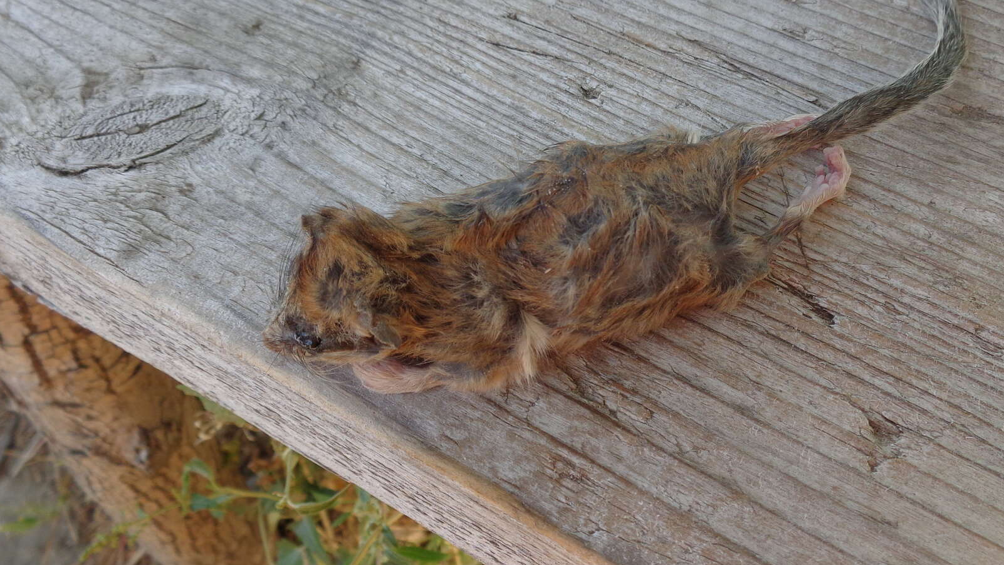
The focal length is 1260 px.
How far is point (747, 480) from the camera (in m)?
0.23
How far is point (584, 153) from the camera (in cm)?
26.5
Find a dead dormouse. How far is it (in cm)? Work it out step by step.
Position in the image: (573, 242)
Edge pixels: (274, 350), (962, 52)
Span in the image = sqrt((962 - 274)^2 + (350 - 52)^2) = 750 px
Actual span: about 15.5 cm
Distance from the camera = focal length * actual span / span in the image = 1260 * 15.5 / 750 = 26.0 cm
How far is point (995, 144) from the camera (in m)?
0.27
